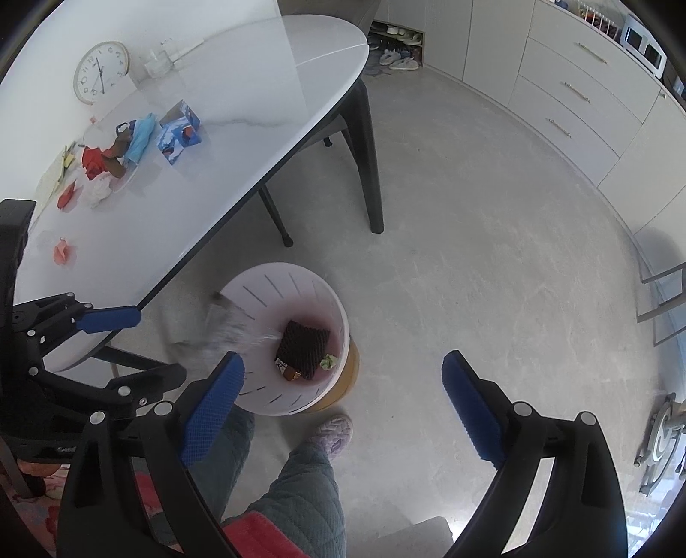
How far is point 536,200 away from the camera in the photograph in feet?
3.33

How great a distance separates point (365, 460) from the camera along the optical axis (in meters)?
0.76

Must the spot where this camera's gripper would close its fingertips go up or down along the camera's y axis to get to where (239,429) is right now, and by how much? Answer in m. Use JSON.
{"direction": "down", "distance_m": 0.430}

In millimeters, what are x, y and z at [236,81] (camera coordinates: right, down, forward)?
(-179, -344, 329)

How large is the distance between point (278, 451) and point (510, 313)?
1.01 meters

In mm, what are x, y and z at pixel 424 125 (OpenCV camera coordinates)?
(474, -893, 1261)

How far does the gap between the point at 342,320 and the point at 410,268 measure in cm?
64.5

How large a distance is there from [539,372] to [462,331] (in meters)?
0.39

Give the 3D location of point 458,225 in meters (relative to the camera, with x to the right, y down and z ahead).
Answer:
(0.492, -0.240, 1.016)

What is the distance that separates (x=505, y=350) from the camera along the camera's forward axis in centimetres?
82.0

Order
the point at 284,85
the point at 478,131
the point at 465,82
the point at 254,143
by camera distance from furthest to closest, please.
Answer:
the point at 465,82, the point at 478,131, the point at 284,85, the point at 254,143

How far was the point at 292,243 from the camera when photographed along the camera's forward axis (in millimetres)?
1073

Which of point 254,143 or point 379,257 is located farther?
point 379,257

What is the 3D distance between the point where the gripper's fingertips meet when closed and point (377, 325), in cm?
80.8

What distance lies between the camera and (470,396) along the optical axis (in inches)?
3.13

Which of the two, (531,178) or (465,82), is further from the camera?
(465,82)

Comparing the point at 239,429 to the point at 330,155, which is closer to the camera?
the point at 239,429

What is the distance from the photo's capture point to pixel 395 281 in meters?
0.96

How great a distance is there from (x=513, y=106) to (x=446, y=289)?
1.43 m

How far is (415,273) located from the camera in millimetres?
967

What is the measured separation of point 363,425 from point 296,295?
0.56 m

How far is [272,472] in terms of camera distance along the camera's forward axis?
77.6 cm

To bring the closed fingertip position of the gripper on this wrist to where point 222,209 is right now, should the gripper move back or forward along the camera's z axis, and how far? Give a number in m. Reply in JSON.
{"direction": "forward", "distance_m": 0.092}

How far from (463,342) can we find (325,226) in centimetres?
71.0

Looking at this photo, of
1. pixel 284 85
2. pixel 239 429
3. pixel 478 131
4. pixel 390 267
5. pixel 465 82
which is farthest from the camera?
pixel 465 82

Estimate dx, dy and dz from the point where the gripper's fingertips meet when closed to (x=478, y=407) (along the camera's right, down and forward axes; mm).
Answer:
(45, 6, -56)

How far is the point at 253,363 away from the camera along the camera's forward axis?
1.730 feet
